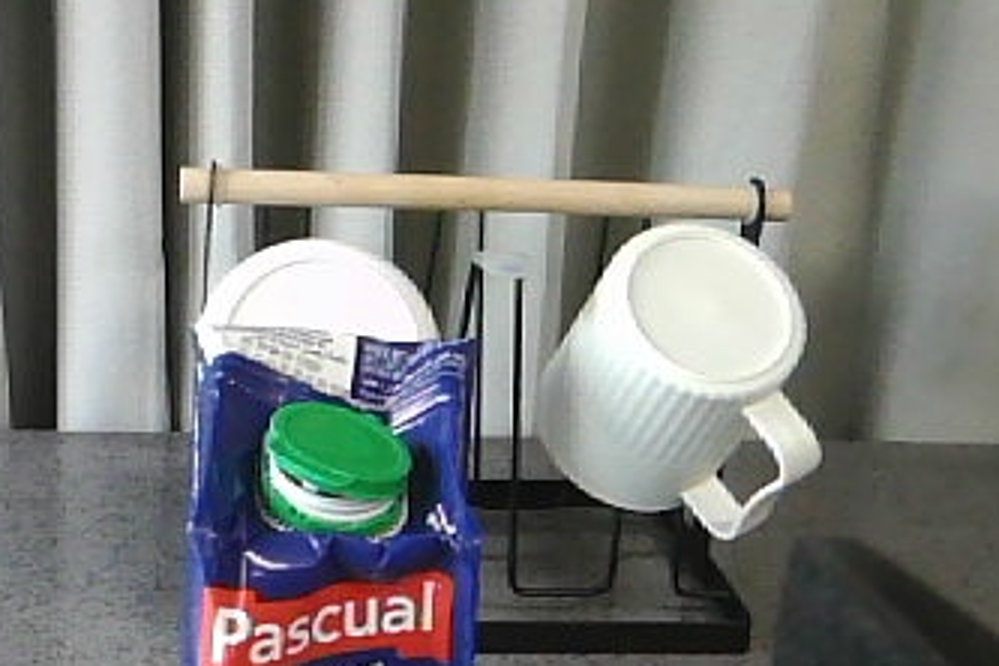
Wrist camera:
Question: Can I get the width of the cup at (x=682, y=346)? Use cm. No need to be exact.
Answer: about 10 centimeters

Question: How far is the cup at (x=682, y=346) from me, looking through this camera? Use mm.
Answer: about 531 millimeters

